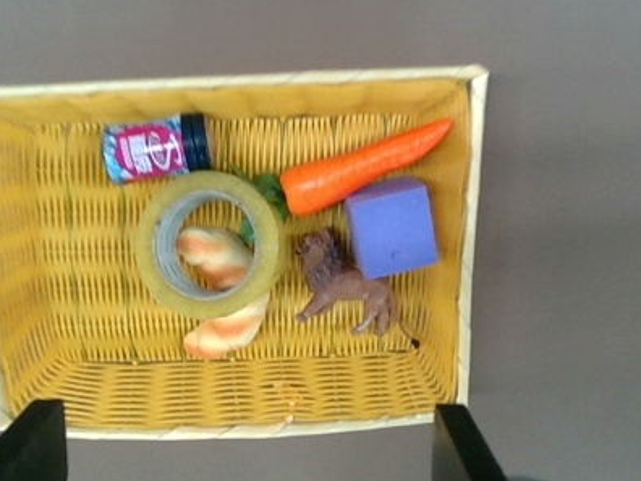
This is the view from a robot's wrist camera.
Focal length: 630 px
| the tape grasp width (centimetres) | 11.3 |
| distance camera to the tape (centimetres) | 47.8 |
